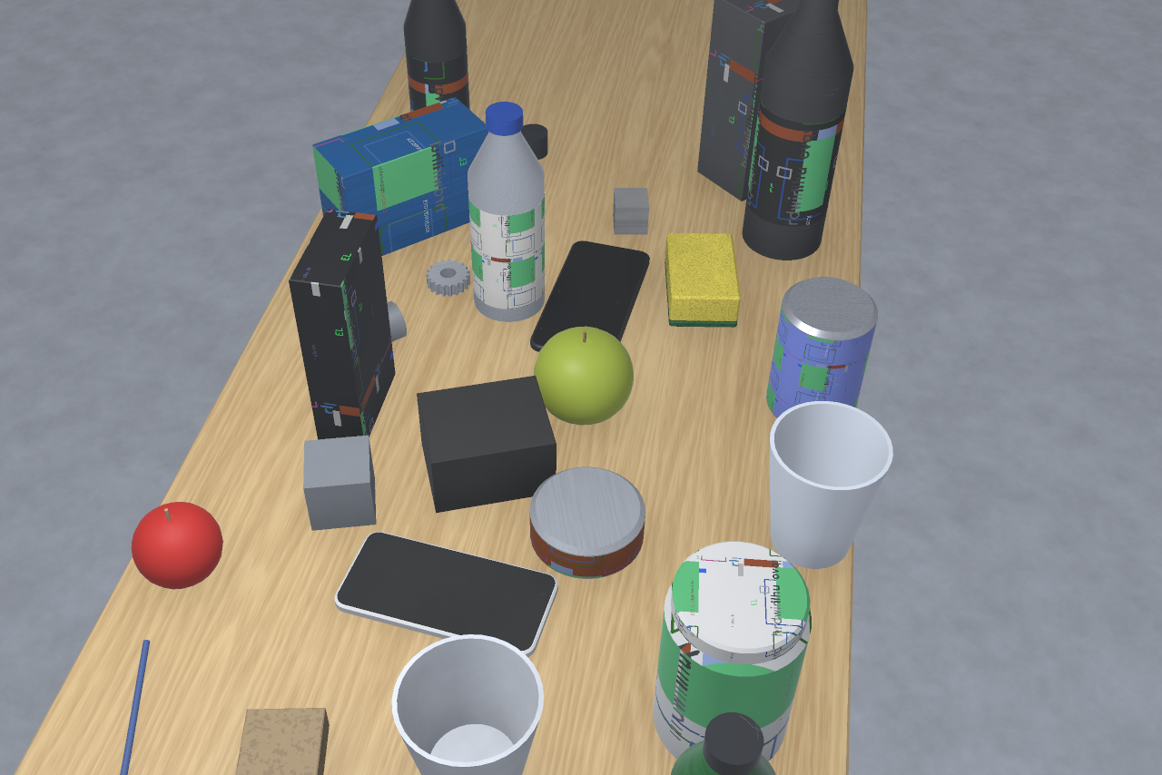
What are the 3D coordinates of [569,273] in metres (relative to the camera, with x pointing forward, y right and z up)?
(1.161, -0.010, 0.104)

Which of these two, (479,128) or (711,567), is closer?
(711,567)

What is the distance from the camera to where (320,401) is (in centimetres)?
98.3

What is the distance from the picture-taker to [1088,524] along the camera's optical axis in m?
1.910

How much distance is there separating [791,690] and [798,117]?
1.730 ft

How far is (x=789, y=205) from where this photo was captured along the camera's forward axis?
1150 millimetres

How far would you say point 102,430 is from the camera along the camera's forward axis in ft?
6.602

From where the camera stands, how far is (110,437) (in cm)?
200.1

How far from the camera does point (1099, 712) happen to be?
1.678 metres

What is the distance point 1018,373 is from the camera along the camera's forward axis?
2146 mm

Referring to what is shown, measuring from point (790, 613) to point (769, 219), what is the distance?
522 mm

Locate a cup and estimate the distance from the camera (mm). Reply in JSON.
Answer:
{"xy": [468, 707], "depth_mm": 822}

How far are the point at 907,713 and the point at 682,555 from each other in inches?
34.23

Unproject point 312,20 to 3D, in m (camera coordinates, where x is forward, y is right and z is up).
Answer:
(2.968, -0.628, 0.860)

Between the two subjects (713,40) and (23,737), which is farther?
(23,737)

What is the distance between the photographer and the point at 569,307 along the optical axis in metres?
1.127

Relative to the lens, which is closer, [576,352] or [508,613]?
[508,613]

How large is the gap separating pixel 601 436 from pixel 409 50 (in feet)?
1.483
